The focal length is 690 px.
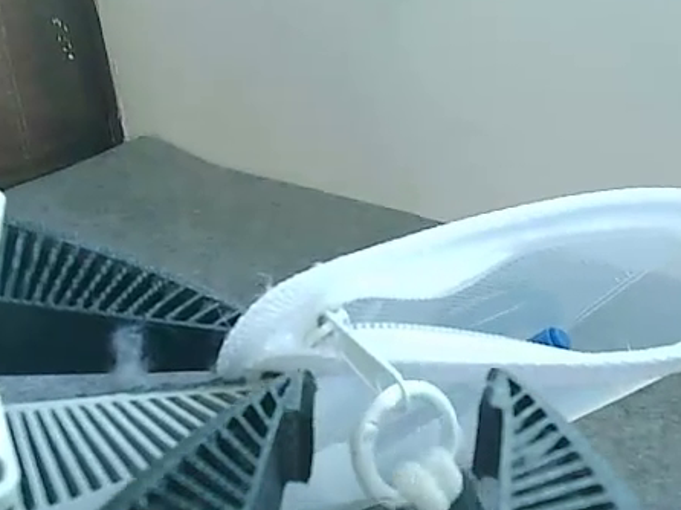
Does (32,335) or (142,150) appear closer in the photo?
(32,335)

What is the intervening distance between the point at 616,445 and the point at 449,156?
258 mm

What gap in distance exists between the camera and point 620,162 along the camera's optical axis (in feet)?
1.458

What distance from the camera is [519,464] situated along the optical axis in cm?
9.8

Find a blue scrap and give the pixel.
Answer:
(548,338)

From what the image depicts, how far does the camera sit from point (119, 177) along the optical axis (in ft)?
2.123

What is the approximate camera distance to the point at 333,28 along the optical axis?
1.766ft

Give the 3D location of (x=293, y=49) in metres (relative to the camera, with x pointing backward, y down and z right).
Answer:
(-0.571, -0.169, -0.038)

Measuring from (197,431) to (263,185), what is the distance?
1.689ft

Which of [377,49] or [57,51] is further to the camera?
[57,51]

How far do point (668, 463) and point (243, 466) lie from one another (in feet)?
0.890

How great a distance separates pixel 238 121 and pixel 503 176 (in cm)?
26.6

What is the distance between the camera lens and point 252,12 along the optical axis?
22.85 inches

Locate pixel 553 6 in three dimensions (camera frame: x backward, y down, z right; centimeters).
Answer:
(-43.1, -15.6, 13.4)

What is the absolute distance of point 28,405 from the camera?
11.0cm

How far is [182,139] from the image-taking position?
0.700 metres

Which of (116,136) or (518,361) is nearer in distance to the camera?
(518,361)

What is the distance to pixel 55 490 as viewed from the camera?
101 mm

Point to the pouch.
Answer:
(591, 272)
